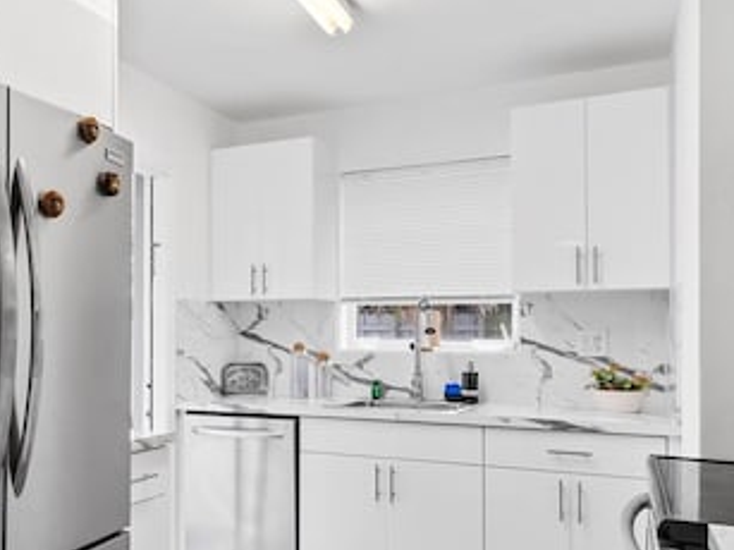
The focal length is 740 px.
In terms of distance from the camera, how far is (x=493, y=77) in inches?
146

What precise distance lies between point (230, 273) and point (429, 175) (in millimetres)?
1160

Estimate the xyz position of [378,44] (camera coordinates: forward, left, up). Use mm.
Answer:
(3233, -35, 965)

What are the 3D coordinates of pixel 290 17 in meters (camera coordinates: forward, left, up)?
(2.91, 0.31, 0.98)

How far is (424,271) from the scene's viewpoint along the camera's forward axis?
390 cm

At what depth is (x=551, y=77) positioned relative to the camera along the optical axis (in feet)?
12.2

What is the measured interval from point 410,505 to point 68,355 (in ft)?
6.19

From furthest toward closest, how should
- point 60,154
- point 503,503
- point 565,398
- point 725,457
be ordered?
point 565,398 → point 503,503 → point 725,457 → point 60,154

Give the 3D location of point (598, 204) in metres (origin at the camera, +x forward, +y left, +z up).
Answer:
(3.25, -0.95, 0.28)

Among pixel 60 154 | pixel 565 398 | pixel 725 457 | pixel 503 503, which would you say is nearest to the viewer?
pixel 60 154

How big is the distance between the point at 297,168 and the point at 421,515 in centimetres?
183

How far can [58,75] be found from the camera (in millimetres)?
1927

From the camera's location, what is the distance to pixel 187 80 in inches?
141

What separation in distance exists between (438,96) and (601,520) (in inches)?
86.1

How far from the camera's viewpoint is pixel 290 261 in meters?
3.82

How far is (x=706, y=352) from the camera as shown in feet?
6.91

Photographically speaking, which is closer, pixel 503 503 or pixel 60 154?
pixel 60 154

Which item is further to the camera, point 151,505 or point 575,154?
point 575,154

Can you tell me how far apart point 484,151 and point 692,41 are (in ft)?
4.94

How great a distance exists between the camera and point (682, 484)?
5.79 ft

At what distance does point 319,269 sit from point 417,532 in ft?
4.70

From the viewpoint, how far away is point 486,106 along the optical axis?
384 cm

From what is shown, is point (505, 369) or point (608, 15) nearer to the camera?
point (608, 15)
